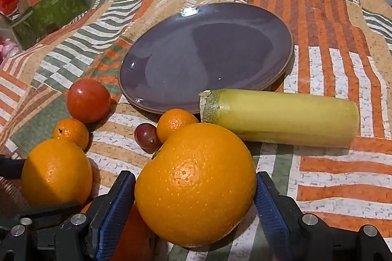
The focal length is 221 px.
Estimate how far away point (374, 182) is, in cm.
11.1
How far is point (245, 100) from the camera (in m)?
0.134
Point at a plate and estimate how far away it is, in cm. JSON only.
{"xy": [206, 60], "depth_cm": 23.1}
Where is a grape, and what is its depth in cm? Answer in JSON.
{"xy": [146, 137], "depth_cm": 16.8}
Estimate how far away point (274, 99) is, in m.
0.133
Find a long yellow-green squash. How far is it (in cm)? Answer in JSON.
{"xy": [284, 117], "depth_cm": 12.7}
